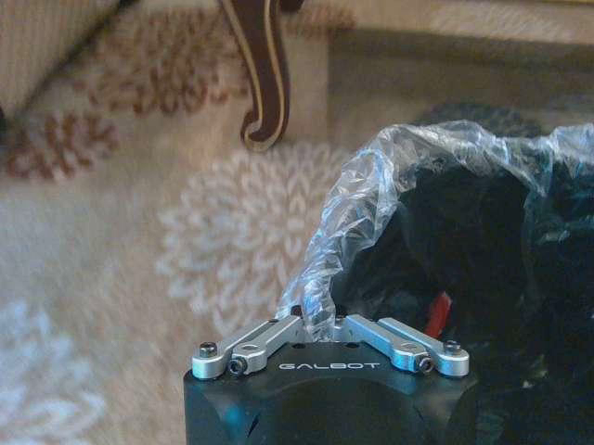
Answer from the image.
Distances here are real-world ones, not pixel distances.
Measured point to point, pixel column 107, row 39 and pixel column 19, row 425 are 985mm apart.
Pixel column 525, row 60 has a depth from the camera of 1064mm.
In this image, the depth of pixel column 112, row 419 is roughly 429mm.
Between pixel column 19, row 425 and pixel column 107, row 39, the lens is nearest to pixel column 19, row 425.
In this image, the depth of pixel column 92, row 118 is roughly 789mm.
